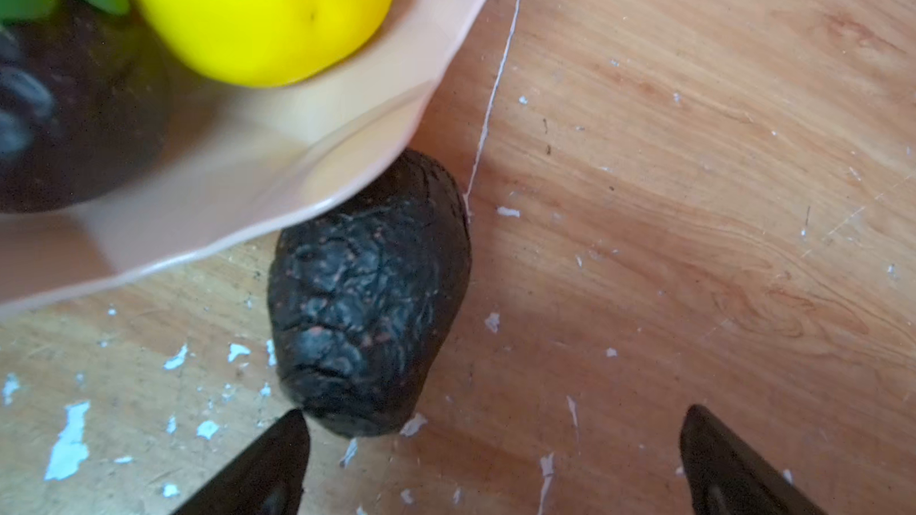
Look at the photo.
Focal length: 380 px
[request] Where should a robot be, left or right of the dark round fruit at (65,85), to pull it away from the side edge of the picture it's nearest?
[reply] right
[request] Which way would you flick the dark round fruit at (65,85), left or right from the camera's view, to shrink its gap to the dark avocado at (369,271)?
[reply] right
